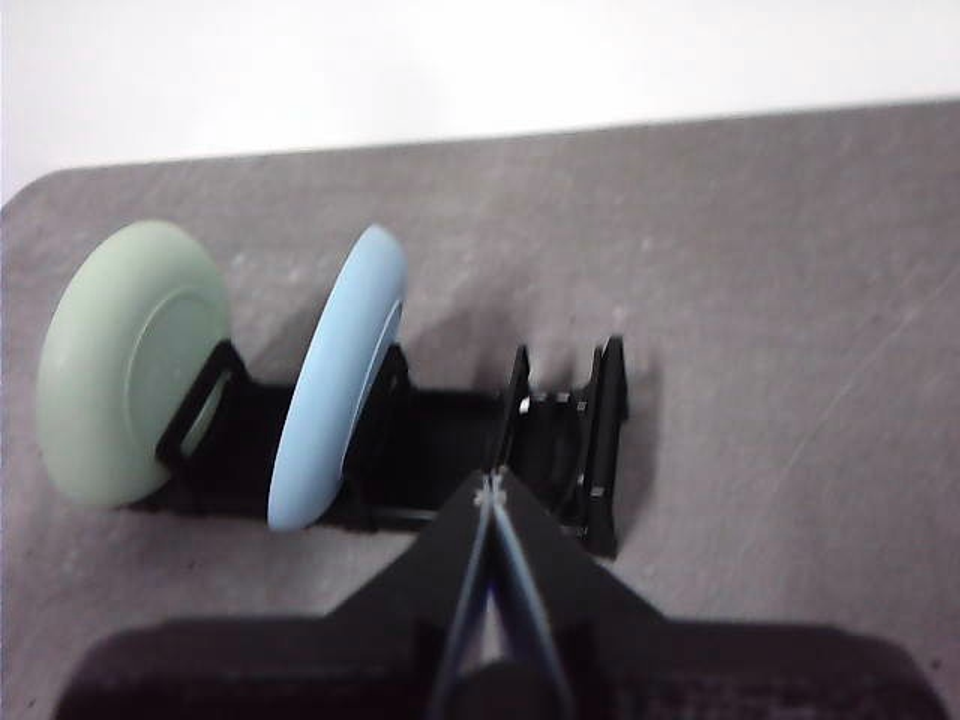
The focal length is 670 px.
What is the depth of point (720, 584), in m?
0.403
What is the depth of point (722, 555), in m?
0.414
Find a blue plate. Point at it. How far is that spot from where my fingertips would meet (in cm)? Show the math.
Where the fingertips would meet: pixel (491, 488), depth: about 13.4 cm
Blue plate: pixel (357, 323), depth: about 35.7 cm
Ahead = object depth - fingertip depth = 35.7 - 13.4 = 22.3 cm
Right of the fingertips: about -7.1 cm
Down from the fingertips: about -4.4 cm
Total distance = sqrt(ahead^2 + right^2 + down^2) = sqrt(22.3^2 + (-7.1)^2 + (-4.4)^2) = 23.8 cm
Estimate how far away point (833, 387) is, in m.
0.474
